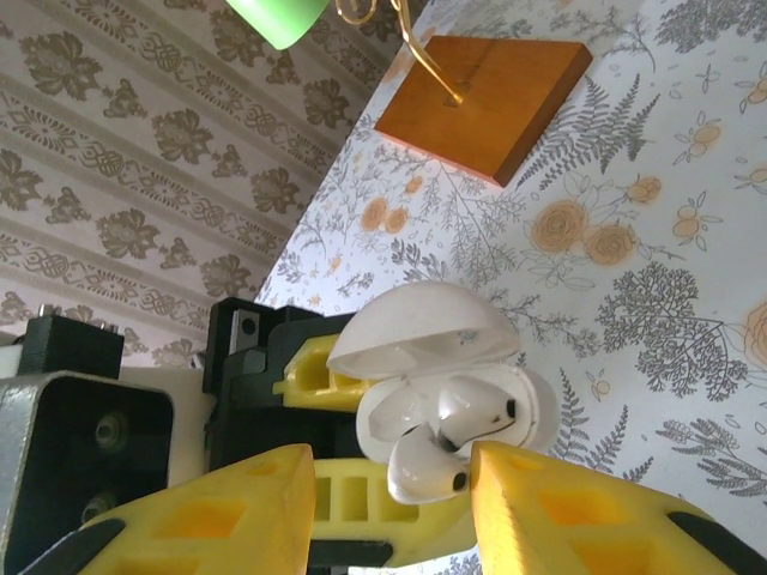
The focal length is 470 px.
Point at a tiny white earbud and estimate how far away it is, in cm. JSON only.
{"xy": [424, 473], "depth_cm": 9.6}
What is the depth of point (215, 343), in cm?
16.4
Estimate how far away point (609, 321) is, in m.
0.276
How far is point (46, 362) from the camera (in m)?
0.109
